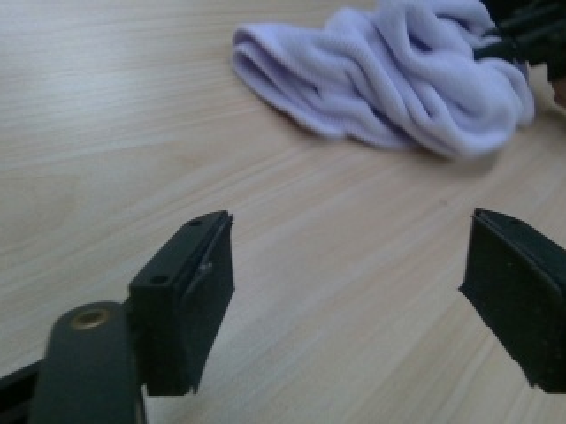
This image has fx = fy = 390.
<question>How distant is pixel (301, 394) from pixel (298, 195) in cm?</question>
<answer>10.3 centimeters</answer>
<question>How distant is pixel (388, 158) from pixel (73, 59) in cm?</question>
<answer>20.1 centimeters</answer>
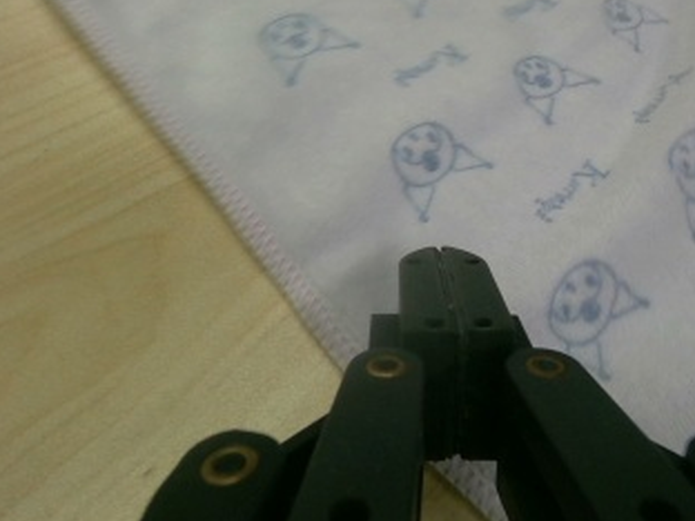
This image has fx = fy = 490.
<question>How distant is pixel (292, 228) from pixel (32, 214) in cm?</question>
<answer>6.8 centimeters</answer>
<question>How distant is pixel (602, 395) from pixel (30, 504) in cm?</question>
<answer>10.6 centimeters</answer>
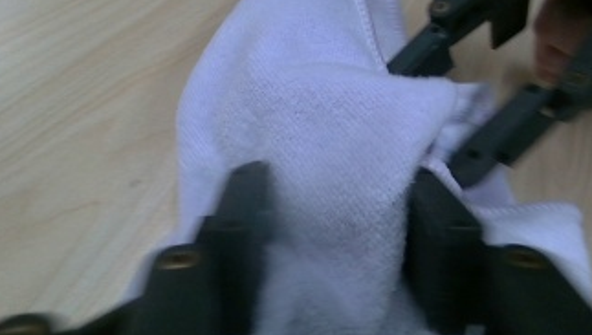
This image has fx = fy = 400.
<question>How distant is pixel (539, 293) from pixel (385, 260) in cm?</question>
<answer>3.6 centimeters</answer>
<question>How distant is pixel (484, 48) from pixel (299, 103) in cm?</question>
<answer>20.2 centimeters</answer>
